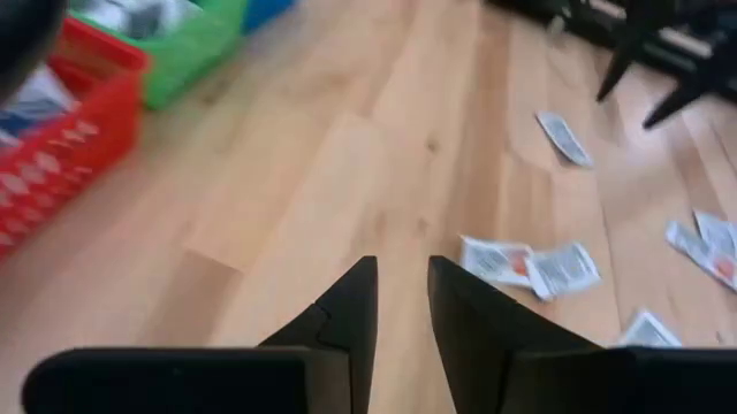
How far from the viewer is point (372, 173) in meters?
0.250

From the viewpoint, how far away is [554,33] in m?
0.468

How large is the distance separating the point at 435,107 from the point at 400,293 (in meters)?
0.175

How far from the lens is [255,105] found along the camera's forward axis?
0.258 m

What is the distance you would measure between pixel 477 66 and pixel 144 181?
1.025ft

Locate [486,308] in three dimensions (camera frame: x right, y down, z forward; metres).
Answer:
(0.022, 0.019, 0.072)

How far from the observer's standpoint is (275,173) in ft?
0.750

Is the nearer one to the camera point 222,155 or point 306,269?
point 306,269

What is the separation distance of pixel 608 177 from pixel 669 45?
1.104 feet

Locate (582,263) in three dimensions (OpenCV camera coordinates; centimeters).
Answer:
(14.4, 3.6, 25.2)

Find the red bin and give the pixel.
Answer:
(59, 138)

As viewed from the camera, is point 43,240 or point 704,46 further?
point 704,46

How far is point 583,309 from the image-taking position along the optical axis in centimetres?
23.1

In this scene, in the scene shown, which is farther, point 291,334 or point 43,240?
point 43,240

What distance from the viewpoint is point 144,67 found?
17.2 centimetres

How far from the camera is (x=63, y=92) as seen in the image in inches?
7.65

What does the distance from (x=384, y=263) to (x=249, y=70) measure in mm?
179

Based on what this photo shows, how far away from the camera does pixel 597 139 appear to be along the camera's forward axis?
35.1cm
